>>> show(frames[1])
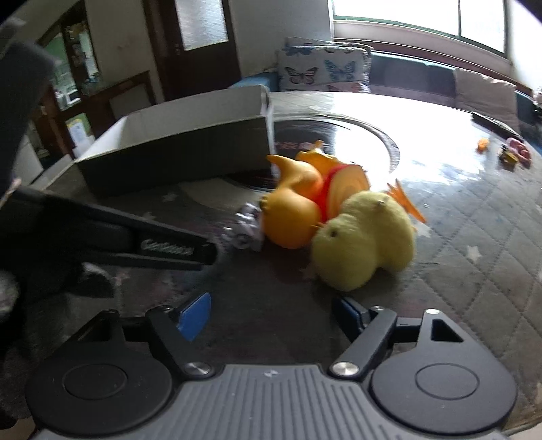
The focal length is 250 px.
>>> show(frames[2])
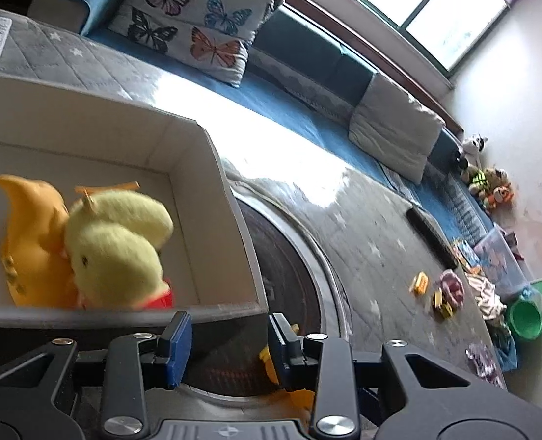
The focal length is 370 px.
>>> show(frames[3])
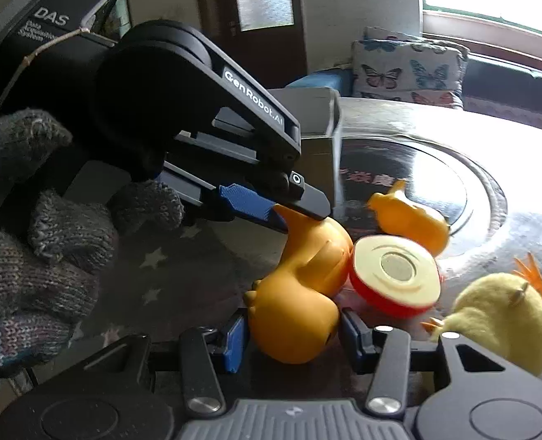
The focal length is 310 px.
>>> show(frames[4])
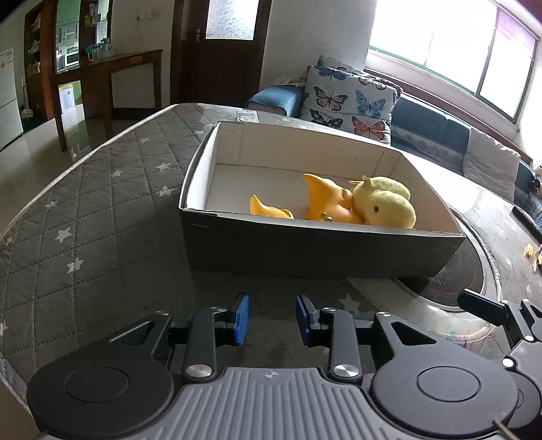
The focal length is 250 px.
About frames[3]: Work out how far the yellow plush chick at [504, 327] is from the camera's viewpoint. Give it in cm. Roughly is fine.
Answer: I'd say 10 centimeters.
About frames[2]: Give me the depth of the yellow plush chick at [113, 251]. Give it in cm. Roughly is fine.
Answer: Roughly 17 centimeters from the viewpoint.
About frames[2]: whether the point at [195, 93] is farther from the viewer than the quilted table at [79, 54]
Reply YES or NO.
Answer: YES
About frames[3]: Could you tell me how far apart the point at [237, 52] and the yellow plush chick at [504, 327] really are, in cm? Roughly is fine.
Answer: About 254 centimeters, straight-line.
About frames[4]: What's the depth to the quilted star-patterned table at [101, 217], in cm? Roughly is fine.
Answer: Close to 24 centimeters.
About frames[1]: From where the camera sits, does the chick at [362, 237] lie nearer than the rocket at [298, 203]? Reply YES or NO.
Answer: YES
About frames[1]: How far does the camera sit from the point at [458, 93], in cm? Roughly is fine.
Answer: The camera is 120 centimeters from the point at [458, 93].
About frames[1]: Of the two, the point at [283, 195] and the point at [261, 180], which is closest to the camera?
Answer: The point at [283, 195] is nearer the lens.
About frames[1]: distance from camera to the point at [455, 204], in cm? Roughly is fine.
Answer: 22 centimeters.
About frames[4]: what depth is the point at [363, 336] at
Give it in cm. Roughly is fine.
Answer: It's roughly 9 centimeters from the lens.
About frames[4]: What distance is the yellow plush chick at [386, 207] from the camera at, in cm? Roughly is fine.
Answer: Estimated at 20 centimeters.
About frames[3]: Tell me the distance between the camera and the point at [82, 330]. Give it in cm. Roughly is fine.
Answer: About 19 centimeters.
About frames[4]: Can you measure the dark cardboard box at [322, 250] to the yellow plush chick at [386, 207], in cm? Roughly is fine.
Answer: Looks like 7 centimeters.
